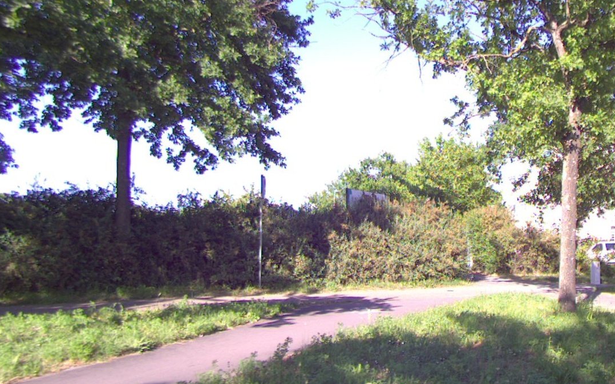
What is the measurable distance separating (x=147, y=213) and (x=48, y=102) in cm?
354

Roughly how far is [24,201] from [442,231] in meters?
12.2

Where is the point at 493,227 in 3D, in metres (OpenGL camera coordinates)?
(7.67, -1.38, -22.36)

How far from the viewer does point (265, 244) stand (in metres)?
15.8

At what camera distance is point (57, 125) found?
56.3 ft

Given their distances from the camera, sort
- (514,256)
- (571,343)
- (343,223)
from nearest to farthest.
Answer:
(571,343) → (343,223) → (514,256)

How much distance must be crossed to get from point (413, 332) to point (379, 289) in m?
7.22

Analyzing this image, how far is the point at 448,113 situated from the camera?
14.9m

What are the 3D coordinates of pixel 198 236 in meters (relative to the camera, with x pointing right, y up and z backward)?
(-2.90, -1.17, -15.67)

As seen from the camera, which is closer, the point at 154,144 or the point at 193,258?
the point at 193,258

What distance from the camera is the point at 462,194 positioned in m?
27.6

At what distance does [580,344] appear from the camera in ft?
21.1

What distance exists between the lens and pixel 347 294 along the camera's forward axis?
13.5 m

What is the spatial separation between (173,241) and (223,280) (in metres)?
1.79

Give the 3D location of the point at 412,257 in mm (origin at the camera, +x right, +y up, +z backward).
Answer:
(3322, -1963, -17319)

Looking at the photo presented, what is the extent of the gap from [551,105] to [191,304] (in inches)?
287

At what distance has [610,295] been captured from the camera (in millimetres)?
13630

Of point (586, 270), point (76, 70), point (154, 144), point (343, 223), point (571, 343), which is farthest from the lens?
point (586, 270)

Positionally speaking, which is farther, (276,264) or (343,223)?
(343,223)

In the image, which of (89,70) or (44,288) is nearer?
(89,70)

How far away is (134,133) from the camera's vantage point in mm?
18375

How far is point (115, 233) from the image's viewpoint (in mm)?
14813

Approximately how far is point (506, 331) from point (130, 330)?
5.11 metres
